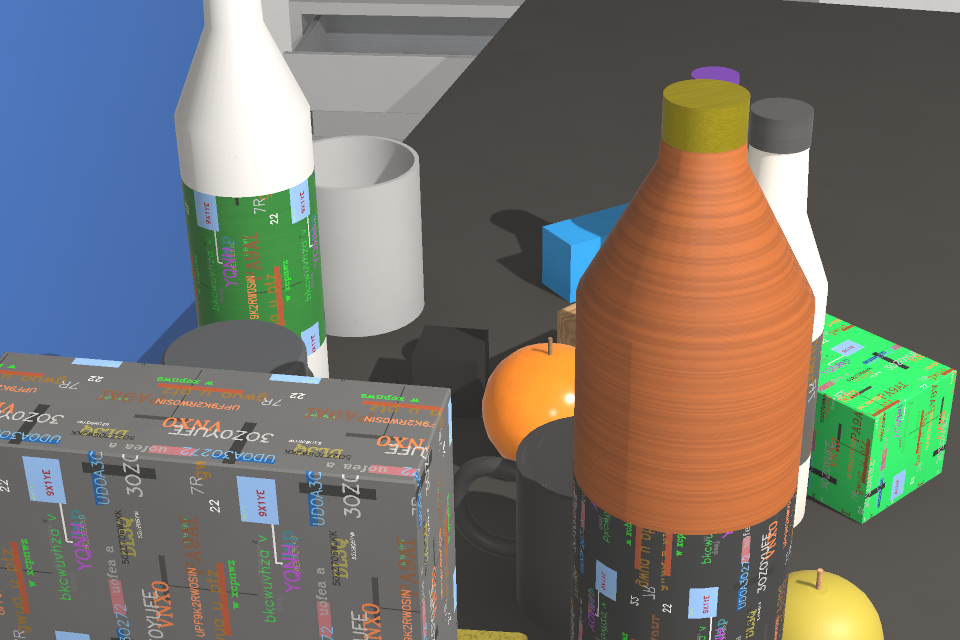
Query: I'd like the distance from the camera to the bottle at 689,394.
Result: Approximately 548 mm.
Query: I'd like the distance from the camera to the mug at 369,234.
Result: Approximately 994 mm.
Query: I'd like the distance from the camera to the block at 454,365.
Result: Approximately 922 mm.
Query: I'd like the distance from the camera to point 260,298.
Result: Approximately 893 mm.
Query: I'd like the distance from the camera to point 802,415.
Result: Approximately 583 mm.
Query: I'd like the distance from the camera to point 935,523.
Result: Approximately 839 mm.
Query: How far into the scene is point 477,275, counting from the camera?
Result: Approximately 1104 mm.
